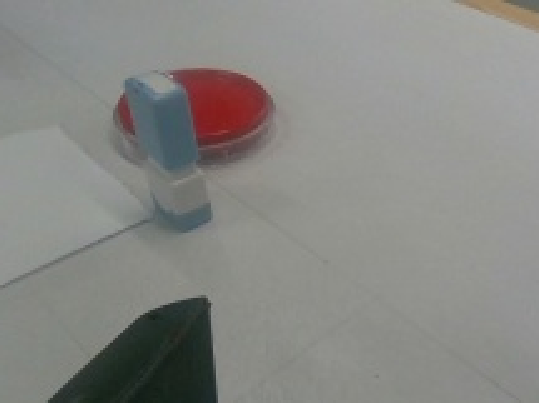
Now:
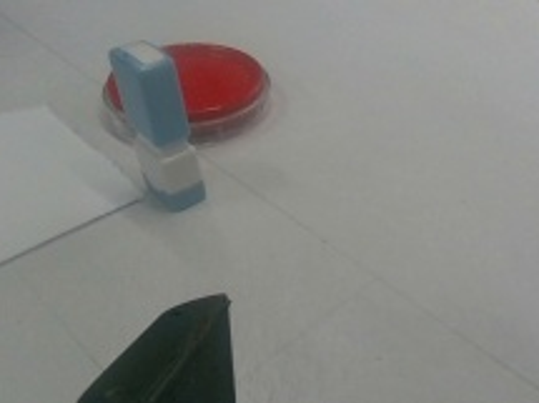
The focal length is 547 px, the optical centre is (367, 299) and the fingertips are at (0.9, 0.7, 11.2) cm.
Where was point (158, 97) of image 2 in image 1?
[170, 124]
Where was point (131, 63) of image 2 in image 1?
[146, 93]
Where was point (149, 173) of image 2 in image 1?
[158, 194]
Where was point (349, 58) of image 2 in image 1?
[351, 84]
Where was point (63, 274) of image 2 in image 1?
[75, 291]
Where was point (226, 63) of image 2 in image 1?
[232, 88]
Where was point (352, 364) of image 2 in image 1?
[351, 381]
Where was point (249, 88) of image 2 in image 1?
[254, 113]
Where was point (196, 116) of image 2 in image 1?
[204, 139]
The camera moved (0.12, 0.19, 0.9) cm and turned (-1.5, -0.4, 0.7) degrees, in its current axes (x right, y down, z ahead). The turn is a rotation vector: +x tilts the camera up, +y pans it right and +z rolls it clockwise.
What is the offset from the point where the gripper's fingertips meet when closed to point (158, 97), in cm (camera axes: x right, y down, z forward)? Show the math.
Same point in image 1: (170, 124)
Lens distortion: small
Corrected for the turn = (170, 124) rotated by (1.5, 0.4, -0.7) degrees = (170, 111)
Shift in y = 111 − 97 = 14 px
Pixels from centre = 111 − 299 = -188 px
Depth = (focal length × move down − pixels from centre × move ahead) / shift = (547 × 0.19 − (-188) × 0.9) / 14 = (103.93 − (-169.2)) / 14 = 273.13 / 14 = 19.5 cm
Right of the camera = (x − centre x) × depth / focal length = (158 − 367) × 19.5 / 547 = -7.5 cm
Down from the camera = (y − centre y) × depth / focal length = (97 − 299) × 19.5 / 547 = -7.2 cm
From the fingertips = (right, down, depth) − fingertips = (-7.5, -7.2, 19.5) − (0.9, 0.7, 11.2) = (-8.4, -7.9, 8.3) cm
If I closed now, would that point be between the fingertips? no
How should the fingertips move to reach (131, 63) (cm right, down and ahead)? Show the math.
Same point in image 1: (146, 93)
Lens distortion: small
Corrected for the turn = (146, 93) rotated by (1.5, 0.4, -0.7) degrees = (146, 80)
Shift in y = 80 − 63 = 17 px
Pixels from centre = 80 − 299 = -219 px
Depth = (focal length × move down − pixels from centre × move ahead) / shift = (547 × 0.19 − (-219) × 0.9) / 17 = (103.93 − (-197.1)) / 17 = 301.03 / 17 = 17.7 cm
Right of the camera = (x − centre x) × depth / focal length = (131 − 367) × 17.7 / 547 = -7.6 cm
Down from the camera = (y − centre y) × depth / focal length = (63 − 299) × 17.7 / 547 = -7.6 cm
From the fingertips = (right, down, depth) − fingertips = (-7.6, -7.6, 17.7) − (0.9, 0.7, 11.2) = (-8.5, -8.3, 6.5) cm
If I closed now, would that point be between the fingertips? no
